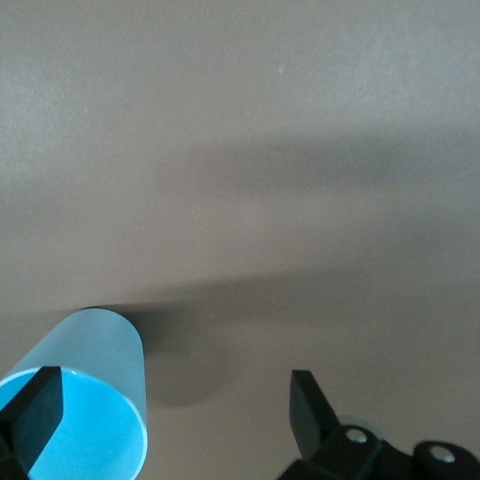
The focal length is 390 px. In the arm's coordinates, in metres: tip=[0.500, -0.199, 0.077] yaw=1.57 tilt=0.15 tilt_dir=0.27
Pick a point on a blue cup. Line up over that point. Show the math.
Blue cup: at (99, 440)
Where the gripper would land: (179, 312)
Error right in the picture ≈ -0.044 m
Error up in the picture ≈ -0.052 m
Picture right, in the arm's axes = (cos(yaw), sin(yaw)) = (cos(1.57), sin(1.57)) = (0.001, 1.000)
Picture up, in the arm's axes = (-sin(yaw), cos(yaw)) = (-1.000, 0.001)
Move = error right × picture right + error up × picture up = -0.044 × (0.001, 1.000) + (-0.052) × (-1.000, 0.001) = (0.052, -0.044) m
Goal = tip + move = (0.500, -0.199) + (0.052, -0.044) = (0.552, -0.243) m
Distance to move = √(0.052² + (-0.044)²) = 0.068 m
Lined up before the move (within 0.02 m)? 0.068 ≥ 0.02, so no
